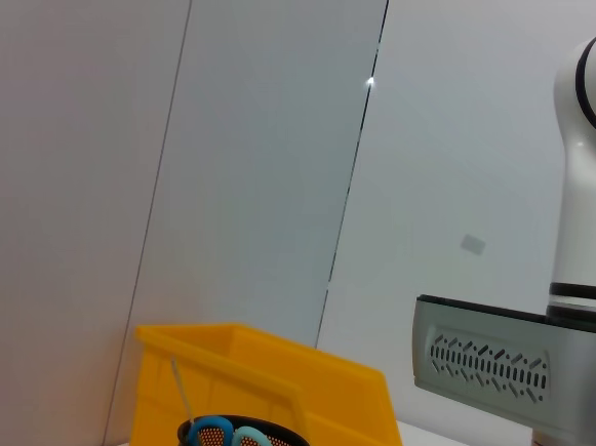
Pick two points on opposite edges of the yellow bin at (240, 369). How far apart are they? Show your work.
True size ~ 23.4 cm
Edges: (137, 393), (395, 421)
Size in pixels = sqrt((395 - 137)**2 + (421 - 393)**2) = 260 px
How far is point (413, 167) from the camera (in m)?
0.910
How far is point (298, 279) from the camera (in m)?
0.864
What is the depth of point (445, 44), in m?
0.901
